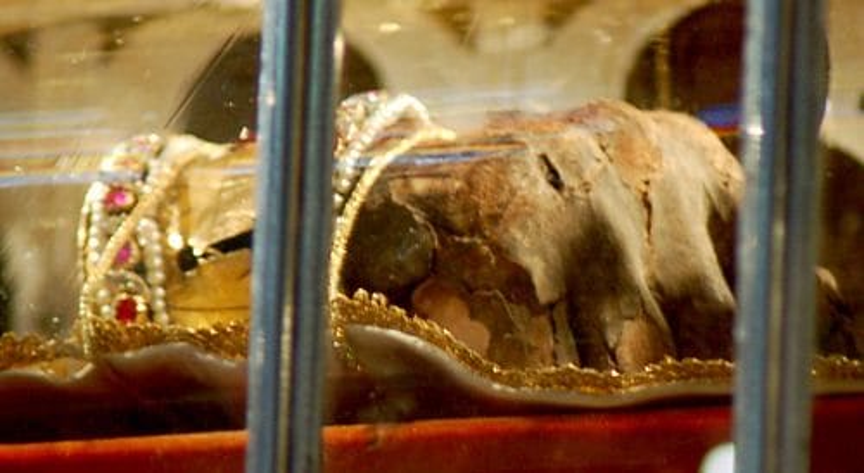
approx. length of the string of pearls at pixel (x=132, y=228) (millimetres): 52
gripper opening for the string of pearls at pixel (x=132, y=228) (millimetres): 21
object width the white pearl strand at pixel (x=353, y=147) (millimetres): 12
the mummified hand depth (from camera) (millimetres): 498
